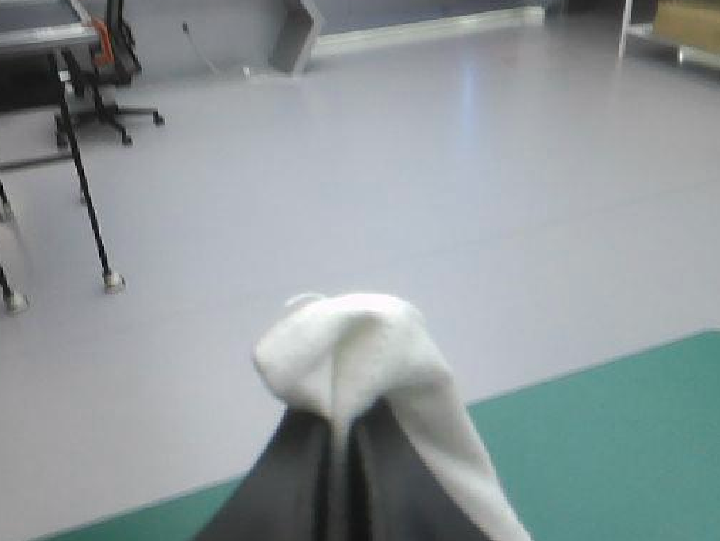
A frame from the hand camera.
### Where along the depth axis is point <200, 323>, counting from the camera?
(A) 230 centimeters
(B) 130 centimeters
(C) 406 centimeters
A

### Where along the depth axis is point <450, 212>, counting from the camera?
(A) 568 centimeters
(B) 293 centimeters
B

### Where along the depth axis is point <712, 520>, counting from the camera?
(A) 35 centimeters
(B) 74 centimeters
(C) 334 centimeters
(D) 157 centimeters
B

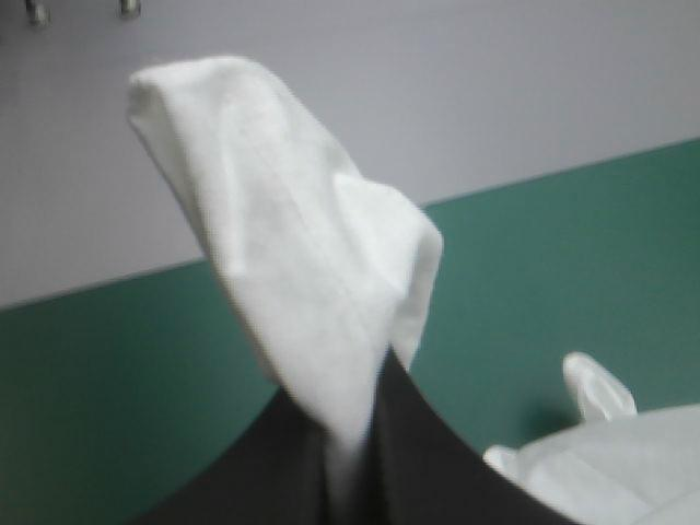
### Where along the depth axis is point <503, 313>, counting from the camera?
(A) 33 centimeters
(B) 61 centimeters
B

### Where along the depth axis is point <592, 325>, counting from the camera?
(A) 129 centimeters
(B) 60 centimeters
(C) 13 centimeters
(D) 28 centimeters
B

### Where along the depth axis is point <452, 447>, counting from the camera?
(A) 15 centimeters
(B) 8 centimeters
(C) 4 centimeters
B

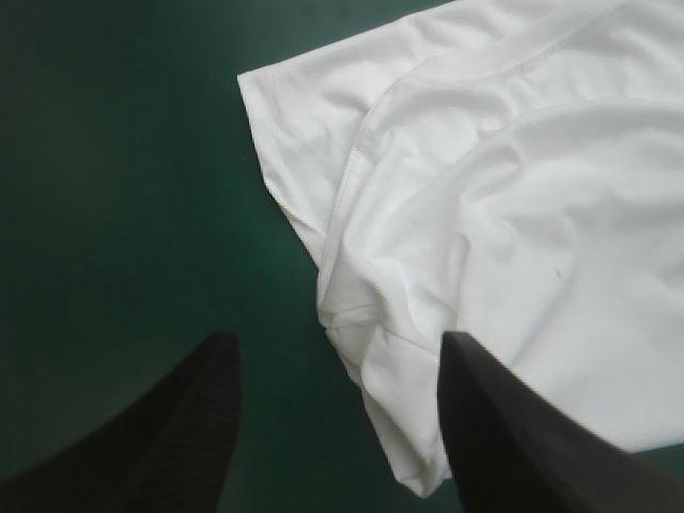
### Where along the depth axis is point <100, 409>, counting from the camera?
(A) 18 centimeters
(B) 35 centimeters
B

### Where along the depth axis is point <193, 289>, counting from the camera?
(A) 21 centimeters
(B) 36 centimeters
B

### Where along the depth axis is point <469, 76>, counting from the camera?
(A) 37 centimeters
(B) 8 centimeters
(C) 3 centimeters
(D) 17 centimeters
A

